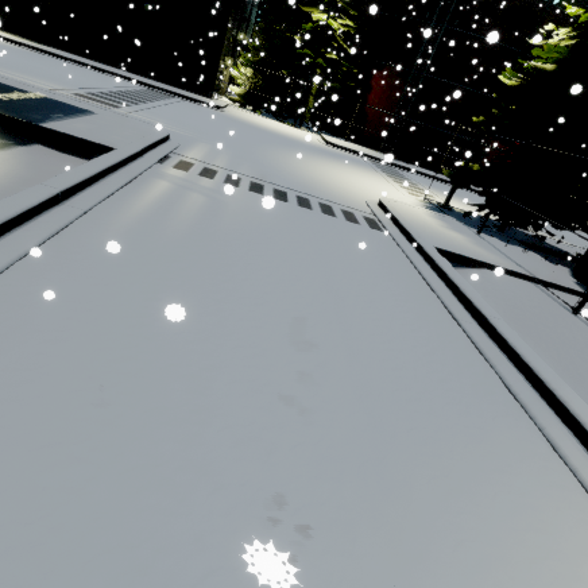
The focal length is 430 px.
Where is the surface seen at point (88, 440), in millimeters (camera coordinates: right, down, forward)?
(-1536, 1093, 3006)

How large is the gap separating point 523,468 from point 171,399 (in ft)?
12.0

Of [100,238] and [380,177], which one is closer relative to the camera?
[100,238]

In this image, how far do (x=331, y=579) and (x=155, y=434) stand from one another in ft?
5.33

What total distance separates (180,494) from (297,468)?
3.36 ft

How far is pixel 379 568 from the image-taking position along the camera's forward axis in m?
2.97

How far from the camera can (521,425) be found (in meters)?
5.42

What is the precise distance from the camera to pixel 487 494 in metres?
4.06

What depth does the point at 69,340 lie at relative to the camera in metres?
3.88

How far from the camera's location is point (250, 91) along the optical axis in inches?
1280

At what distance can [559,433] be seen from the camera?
5.39m

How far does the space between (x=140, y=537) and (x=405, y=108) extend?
3777 cm

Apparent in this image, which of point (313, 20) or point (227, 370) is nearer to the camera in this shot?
point (227, 370)

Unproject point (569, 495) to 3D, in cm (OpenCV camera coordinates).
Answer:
(271, 202, 450)

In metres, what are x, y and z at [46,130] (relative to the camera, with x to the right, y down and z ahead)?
(-5.81, -3.82, 9.77)

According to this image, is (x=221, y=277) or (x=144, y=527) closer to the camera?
(x=144, y=527)

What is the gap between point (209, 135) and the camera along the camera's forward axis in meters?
18.2

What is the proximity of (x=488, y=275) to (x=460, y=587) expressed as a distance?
9405 millimetres

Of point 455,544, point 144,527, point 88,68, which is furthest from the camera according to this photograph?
point 88,68

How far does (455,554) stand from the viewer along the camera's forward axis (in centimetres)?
331

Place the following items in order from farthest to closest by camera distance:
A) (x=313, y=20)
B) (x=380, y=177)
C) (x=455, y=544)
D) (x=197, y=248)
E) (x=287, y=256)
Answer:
1. (x=313, y=20)
2. (x=380, y=177)
3. (x=287, y=256)
4. (x=197, y=248)
5. (x=455, y=544)

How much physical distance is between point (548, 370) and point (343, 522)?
15.1 feet

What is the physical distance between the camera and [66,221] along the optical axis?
6.06 meters
